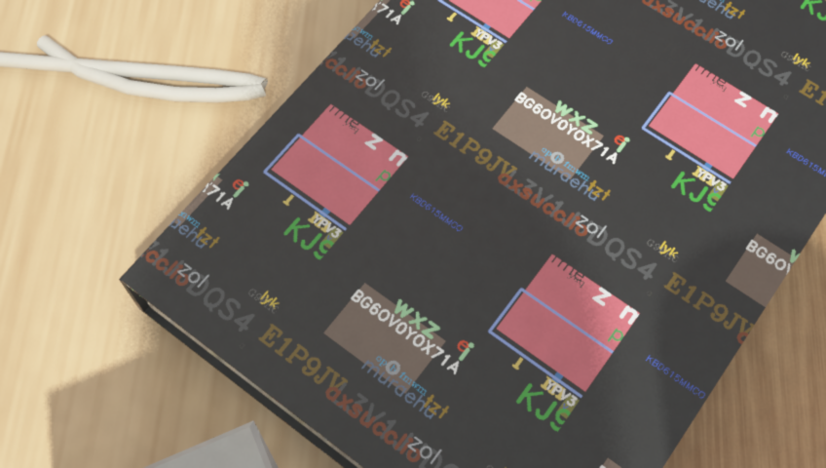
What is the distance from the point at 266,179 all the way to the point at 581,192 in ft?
0.253

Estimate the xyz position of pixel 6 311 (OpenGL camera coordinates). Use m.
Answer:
(-0.102, -0.019, -0.253)

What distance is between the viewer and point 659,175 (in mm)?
248

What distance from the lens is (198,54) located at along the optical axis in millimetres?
285

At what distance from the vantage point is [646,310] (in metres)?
0.234

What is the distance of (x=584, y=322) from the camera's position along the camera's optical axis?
0.763ft

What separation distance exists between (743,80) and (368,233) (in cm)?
10.6

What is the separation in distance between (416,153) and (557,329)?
0.182 ft

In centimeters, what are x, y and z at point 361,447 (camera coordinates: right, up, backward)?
(-1.1, -4.6, -22.0)

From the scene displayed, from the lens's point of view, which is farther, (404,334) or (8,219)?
(8,219)

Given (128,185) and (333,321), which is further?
(128,185)

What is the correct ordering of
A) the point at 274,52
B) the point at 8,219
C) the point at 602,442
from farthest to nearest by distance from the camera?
the point at 274,52, the point at 8,219, the point at 602,442

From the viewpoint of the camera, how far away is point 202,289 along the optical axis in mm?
234

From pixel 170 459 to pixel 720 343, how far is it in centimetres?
12.6

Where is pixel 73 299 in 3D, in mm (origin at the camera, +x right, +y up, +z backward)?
(-86, -17, -255)

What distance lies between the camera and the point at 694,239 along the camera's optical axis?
0.793ft

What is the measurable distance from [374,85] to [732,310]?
0.103 m

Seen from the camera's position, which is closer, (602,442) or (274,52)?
(602,442)

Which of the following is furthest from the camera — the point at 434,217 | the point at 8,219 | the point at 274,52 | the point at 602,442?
the point at 274,52

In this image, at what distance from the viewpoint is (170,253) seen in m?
0.237

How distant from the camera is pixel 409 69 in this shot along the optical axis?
0.259 m

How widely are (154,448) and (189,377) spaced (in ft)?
0.061

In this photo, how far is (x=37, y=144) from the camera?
0.272 metres
